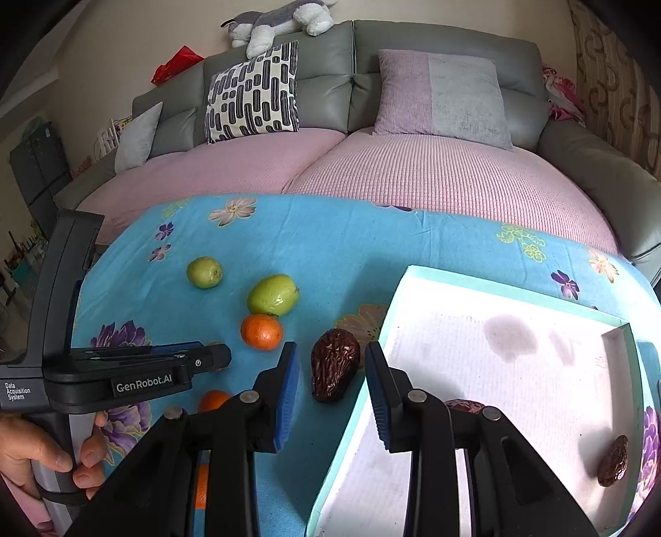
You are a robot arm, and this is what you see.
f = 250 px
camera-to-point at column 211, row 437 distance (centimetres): 6.4
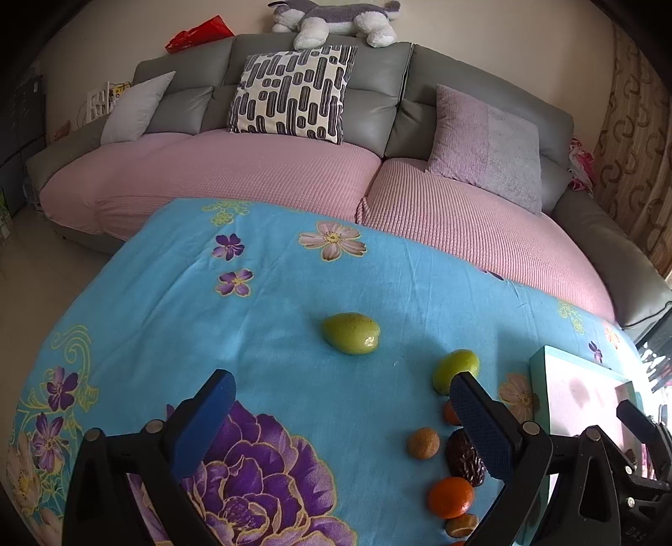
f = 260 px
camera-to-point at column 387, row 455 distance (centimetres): 17.1
